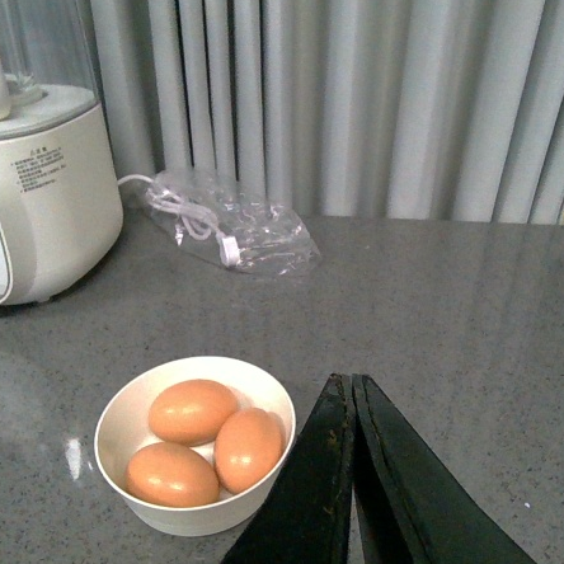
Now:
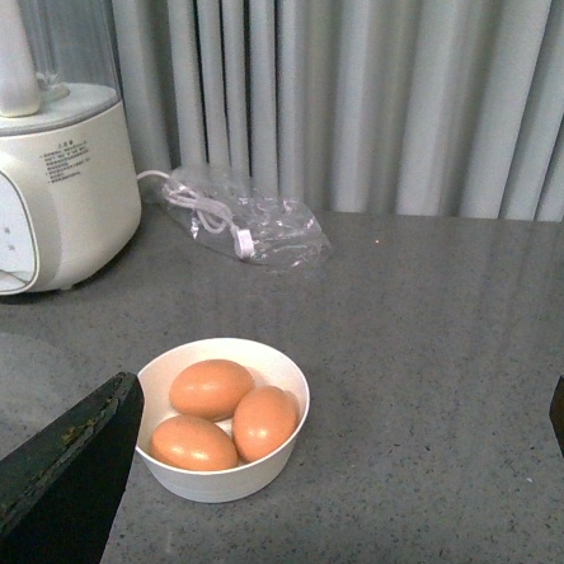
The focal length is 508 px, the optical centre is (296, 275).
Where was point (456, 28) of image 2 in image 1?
[448, 26]
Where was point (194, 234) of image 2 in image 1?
[179, 240]
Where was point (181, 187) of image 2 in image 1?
[164, 191]
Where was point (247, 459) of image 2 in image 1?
[229, 489]
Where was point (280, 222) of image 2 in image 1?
[266, 229]
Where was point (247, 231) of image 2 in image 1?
[232, 238]
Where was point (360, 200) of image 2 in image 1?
[349, 203]
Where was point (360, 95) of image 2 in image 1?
[349, 96]
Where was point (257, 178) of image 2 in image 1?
[243, 181]
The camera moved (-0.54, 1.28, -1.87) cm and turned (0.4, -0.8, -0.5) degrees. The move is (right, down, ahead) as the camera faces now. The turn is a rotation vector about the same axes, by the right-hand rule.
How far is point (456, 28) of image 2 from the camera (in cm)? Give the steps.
Same point in image 1: (448, 26)
Lens distortion: small
Corrected for the turn = (448, 26) rotated by (-0.4, 0.8, 0.5) degrees = (457, 31)
Shift in y = 31 - 28 = 3 px, too small to triangulate
Depth ≈ 57.4 cm
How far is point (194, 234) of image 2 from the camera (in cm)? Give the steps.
Same point in image 1: (179, 240)
Lens distortion: small
Corrected for the turn = (179, 240) rotated by (-0.4, 0.8, 0.5) degrees = (187, 243)
Shift in y = 243 - 234 = 9 px, too small to triangulate
Depth ≈ 61.3 cm
